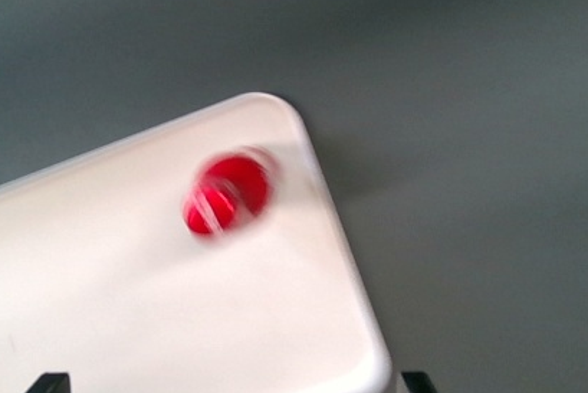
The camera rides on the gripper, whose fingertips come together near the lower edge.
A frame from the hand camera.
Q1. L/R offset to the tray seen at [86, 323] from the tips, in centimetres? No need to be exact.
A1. 14 left

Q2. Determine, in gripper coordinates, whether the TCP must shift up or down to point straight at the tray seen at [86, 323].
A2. down

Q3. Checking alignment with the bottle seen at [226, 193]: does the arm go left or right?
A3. left

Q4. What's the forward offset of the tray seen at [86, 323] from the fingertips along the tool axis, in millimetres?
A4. 310

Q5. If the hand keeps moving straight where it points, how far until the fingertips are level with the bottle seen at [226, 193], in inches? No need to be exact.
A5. 7

